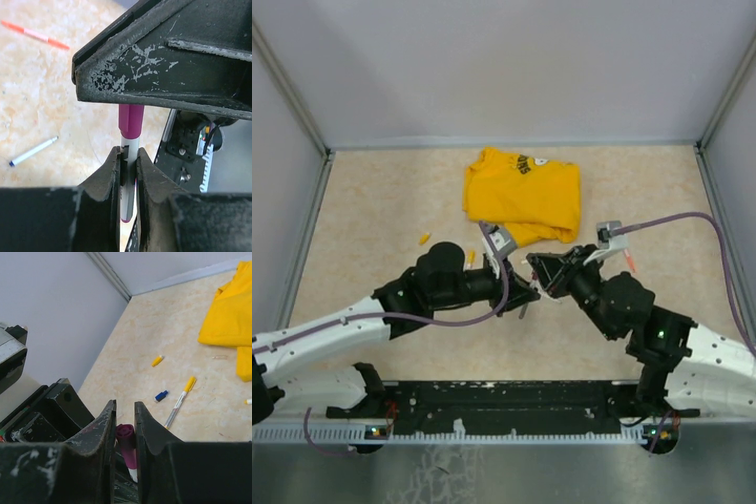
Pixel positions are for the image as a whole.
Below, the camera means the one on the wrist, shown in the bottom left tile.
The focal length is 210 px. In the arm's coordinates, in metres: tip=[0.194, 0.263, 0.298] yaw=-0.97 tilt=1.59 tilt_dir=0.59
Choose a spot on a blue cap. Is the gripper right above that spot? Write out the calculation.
Blue cap: at (161, 395)
Where the gripper would land: (236, 488)
Offset right in the picture ≈ -0.105 m
Offset up in the picture ≈ 0.220 m
Picture right, in the arm's axes = (cos(yaw), sin(yaw)) = (cos(-0.97), sin(-0.97)) = (0.565, -0.825)
Picture up, in the arm's axes = (-sin(yaw), cos(yaw)) = (0.825, 0.565)
Move = offset right × picture right + offset up × picture up = -0.105 × (0.565, -0.825) + 0.220 × (0.825, 0.565) = (0.122, 0.211) m
Goal = tip + move = (0.194, 0.263) + (0.122, 0.211) = (0.316, 0.474) m
Distance to move = √(0.122² + 0.211²) = 0.244 m
Lined up (within 0.02 m)? 0.244 ≥ 0.02, so no
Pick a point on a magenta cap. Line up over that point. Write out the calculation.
Magenta cap: at (125, 433)
Where the gripper would land: (236, 488)
Offset right in the picture ≈ 0.004 m
Offset up in the picture ≈ -0.024 m (measured in the arm's xy plane; from this camera angle, the point appears above the landing spot)
Picture right, in the arm's axes = (cos(yaw), sin(yaw)) = (cos(-0.97), sin(-0.97)) = (0.565, -0.825)
Picture up, in the arm's axes = (-sin(yaw), cos(yaw)) = (0.825, 0.565)
Move = offset right × picture right + offset up × picture up = 0.004 × (0.565, -0.825) + (-0.024) × (0.825, 0.565) = (-0.018, -0.017) m
Goal = tip + move = (0.194, 0.263) + (-0.018, -0.017) = (0.176, 0.246) m
Distance to move = √((-0.018)² + (-0.017)²) = 0.025 m
Lined up before the move (within 0.02 m)? 0.025 ≥ 0.02, so no
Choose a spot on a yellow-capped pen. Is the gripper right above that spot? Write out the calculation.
Yellow-capped pen: at (181, 397)
Where the gripper would land: (236, 488)
Offset right in the picture ≈ -0.056 m
Offset up in the picture ≈ 0.194 m
Picture right, in the arm's axes = (cos(yaw), sin(yaw)) = (cos(-0.97), sin(-0.97)) = (0.565, -0.825)
Picture up, in the arm's axes = (-sin(yaw), cos(yaw)) = (0.825, 0.565)
Move = offset right × picture right + offset up × picture up = -0.056 × (0.565, -0.825) + 0.194 × (0.825, 0.565) = (0.128, 0.156) m
Goal = tip + move = (0.194, 0.263) + (0.128, 0.156) = (0.322, 0.419) m
Distance to move = √(0.128² + 0.156²) = 0.202 m
Lined up (within 0.02 m)? 0.202 ≥ 0.02, so no
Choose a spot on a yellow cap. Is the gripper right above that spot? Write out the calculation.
Yellow cap: at (157, 360)
Where the gripper would land: (236, 488)
Offset right in the picture ≈ -0.103 m
Offset up in the picture ≈ 0.338 m
Picture right, in the arm's axes = (cos(yaw), sin(yaw)) = (cos(-0.97), sin(-0.97)) = (0.565, -0.825)
Picture up, in the arm's axes = (-sin(yaw), cos(yaw)) = (0.825, 0.565)
Move = offset right × picture right + offset up × picture up = -0.103 × (0.565, -0.825) + 0.338 × (0.825, 0.565) = (0.221, 0.276) m
Goal = tip + move = (0.194, 0.263) + (0.221, 0.276) = (0.415, 0.539) m
Distance to move = √(0.221² + 0.276²) = 0.354 m
Lined up (within 0.02 m)? 0.354 ≥ 0.02, so no
